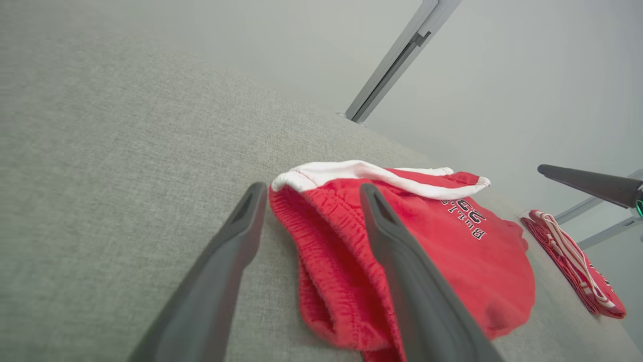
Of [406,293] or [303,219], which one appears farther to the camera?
[303,219]

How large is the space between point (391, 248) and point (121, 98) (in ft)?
0.676

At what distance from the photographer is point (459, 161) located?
0.802 meters

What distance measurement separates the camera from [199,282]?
0.197ft

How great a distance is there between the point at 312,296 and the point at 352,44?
54.9 cm

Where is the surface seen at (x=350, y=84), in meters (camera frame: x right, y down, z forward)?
(0.075, -0.222, 0.606)

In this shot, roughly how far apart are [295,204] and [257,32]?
1.648 ft

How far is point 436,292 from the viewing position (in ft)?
0.195

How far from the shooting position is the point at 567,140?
0.748 metres

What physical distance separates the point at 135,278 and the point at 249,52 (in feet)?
1.794

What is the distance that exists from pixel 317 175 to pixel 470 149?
2.559 feet

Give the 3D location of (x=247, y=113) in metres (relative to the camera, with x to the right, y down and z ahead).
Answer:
(-0.069, -0.057, 0.233)

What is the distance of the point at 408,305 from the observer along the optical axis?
0.200 ft

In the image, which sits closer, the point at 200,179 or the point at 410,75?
the point at 200,179

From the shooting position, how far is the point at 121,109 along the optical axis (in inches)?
6.48

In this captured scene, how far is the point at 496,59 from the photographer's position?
577mm

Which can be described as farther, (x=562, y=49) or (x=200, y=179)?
(x=562, y=49)

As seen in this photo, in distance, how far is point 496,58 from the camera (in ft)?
1.887

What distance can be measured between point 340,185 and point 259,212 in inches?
2.94

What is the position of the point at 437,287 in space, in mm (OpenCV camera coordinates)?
(29, 28, 61)

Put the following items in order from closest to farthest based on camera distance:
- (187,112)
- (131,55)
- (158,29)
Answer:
(187,112)
(131,55)
(158,29)

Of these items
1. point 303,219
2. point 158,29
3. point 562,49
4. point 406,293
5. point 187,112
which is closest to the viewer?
point 406,293

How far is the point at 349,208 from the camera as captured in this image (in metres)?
0.136
